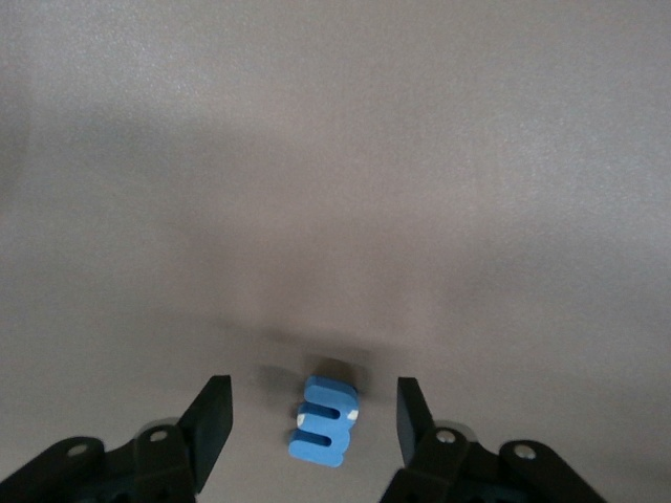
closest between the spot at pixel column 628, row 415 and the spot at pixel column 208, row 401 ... The spot at pixel column 208, row 401.
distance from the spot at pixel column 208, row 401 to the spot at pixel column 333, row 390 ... 5.2 cm.
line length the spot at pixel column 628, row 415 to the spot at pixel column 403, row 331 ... 10.4 cm.
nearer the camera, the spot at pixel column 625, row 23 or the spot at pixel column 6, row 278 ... The spot at pixel column 625, row 23.
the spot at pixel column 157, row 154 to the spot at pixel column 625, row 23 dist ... 17.1 cm.
